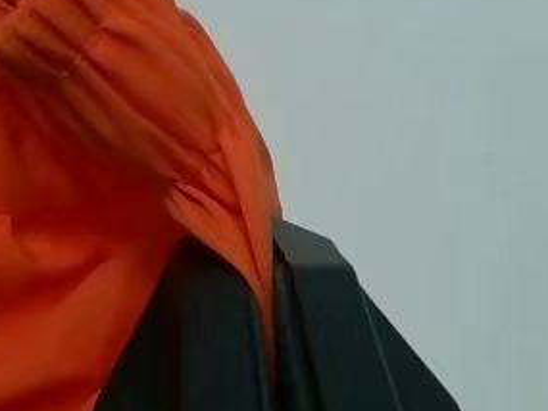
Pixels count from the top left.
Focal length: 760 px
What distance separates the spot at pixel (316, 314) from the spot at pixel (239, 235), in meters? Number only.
0.011

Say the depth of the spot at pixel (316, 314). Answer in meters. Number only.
0.070

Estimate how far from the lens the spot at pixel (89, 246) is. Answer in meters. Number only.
0.108

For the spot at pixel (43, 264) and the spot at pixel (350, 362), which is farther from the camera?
spot at pixel (43, 264)

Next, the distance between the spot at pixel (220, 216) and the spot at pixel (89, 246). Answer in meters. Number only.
0.040

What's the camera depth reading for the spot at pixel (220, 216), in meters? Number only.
0.075

